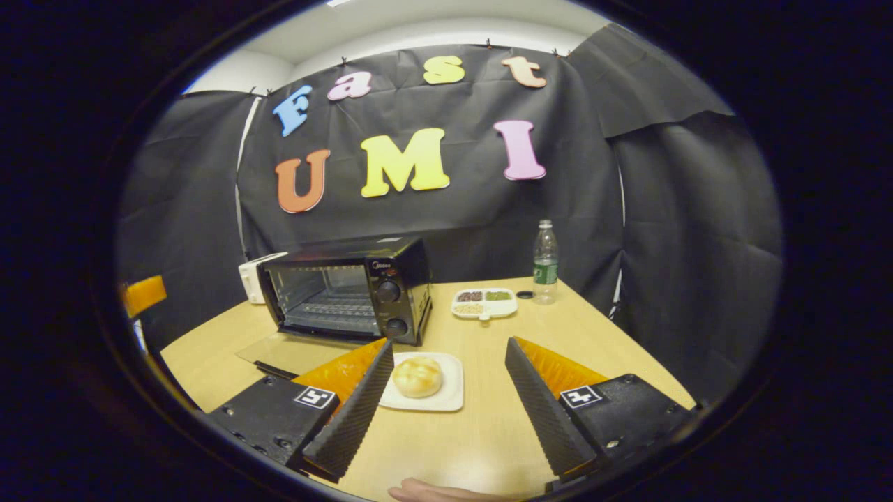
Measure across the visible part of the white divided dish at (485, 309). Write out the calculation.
Actual size ≈ 16.1 cm
Edge pixels: (451, 304), (517, 304)
Size in pixels = 517 - 451 = 66 px
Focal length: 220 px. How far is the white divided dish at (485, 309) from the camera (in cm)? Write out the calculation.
Distance from the camera = focal length × actual size / size in pixels = 220 × 16.1 / 66 = 53.7 cm
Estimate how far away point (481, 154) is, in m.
0.765
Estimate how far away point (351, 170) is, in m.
0.788
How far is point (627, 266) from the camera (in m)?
0.696
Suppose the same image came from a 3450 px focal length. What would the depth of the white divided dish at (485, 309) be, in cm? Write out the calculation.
Distance from the camera = focal length × actual size / size in pixels = 3450 × 16.1 / 66 = 841.6 cm
